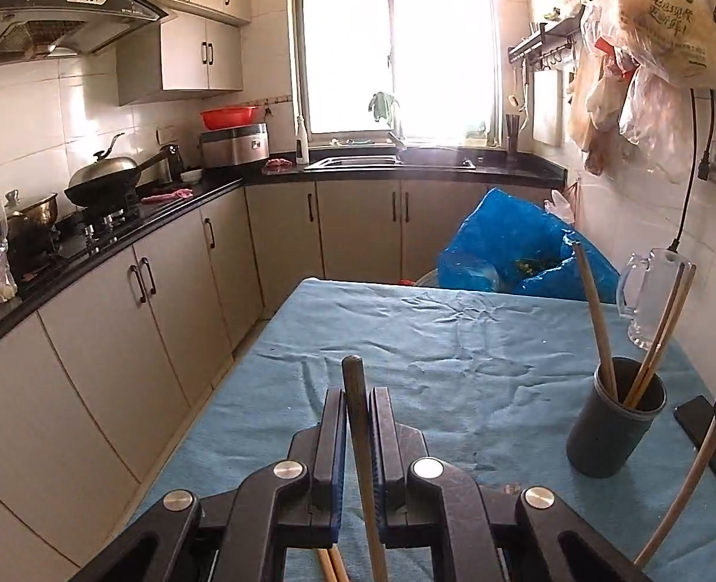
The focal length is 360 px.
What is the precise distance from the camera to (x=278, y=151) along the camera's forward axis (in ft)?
6.591

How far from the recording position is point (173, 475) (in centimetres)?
29.3

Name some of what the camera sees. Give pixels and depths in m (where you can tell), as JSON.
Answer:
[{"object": "blue tablecloth", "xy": [420, 336], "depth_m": 0.508}, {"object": "pale chopstick", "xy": [361, 441]}]

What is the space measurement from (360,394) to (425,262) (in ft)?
4.935

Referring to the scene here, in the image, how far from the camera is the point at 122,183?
40.58 inches

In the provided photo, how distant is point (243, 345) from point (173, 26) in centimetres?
161.2

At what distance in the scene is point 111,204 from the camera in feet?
3.443

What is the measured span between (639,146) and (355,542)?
2.757ft

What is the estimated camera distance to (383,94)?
1607 mm

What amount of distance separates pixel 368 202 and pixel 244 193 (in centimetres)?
59.1

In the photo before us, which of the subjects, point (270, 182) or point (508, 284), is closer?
point (508, 284)

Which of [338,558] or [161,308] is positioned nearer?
[338,558]

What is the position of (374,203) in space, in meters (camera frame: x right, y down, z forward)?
(0.071, -0.376, 1.516)

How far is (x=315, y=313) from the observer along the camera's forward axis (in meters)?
0.571

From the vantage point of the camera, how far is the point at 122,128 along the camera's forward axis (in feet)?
4.405

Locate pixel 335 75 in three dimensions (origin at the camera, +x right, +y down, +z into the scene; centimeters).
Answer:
(-13.3, -128.9, 186.9)

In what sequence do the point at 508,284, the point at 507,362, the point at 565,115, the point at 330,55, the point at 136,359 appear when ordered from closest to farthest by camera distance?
the point at 507,362, the point at 508,284, the point at 136,359, the point at 565,115, the point at 330,55

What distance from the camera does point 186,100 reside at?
1.738 metres
